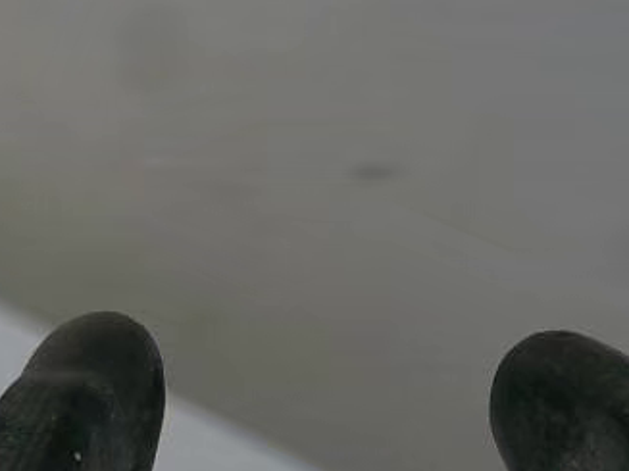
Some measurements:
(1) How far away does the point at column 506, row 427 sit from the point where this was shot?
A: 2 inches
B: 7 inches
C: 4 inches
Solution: C
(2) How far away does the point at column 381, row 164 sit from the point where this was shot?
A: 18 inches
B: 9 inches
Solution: A
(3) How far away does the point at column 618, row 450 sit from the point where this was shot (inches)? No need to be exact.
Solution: 3 inches
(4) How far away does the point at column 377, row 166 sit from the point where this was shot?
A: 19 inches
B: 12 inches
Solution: A
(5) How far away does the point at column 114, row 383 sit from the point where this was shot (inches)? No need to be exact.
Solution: 3 inches
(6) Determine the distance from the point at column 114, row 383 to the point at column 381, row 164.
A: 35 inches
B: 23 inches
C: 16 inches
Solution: C
